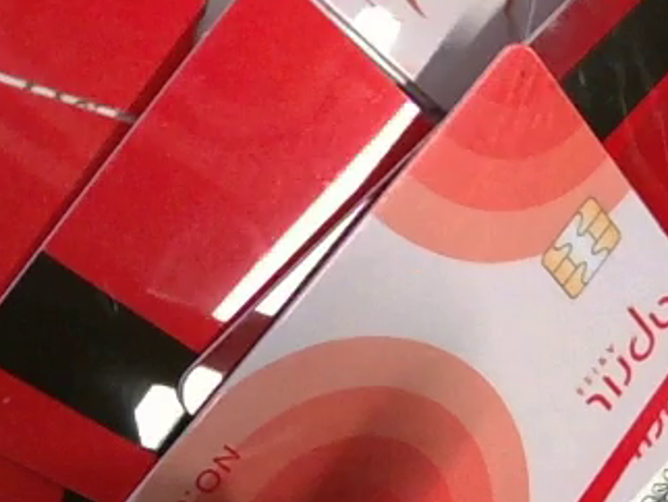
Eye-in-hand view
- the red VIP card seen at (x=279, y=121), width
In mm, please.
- Around 21 mm.
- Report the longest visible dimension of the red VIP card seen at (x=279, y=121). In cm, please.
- Around 5.5 cm.
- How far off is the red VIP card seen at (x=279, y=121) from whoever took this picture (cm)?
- Around 9.7 cm.
